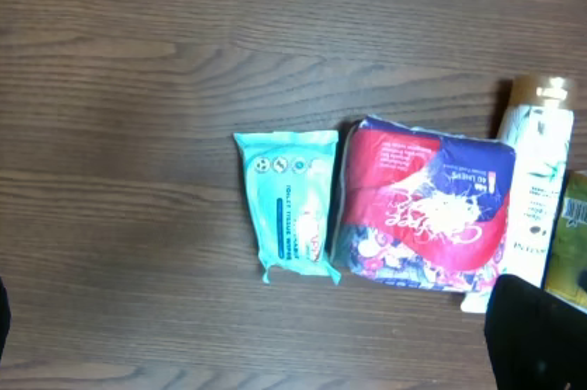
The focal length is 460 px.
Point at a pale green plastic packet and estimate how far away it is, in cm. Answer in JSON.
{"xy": [288, 157], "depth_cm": 38.0}
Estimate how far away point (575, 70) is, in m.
0.419
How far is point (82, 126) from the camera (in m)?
0.398
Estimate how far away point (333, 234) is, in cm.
37.8
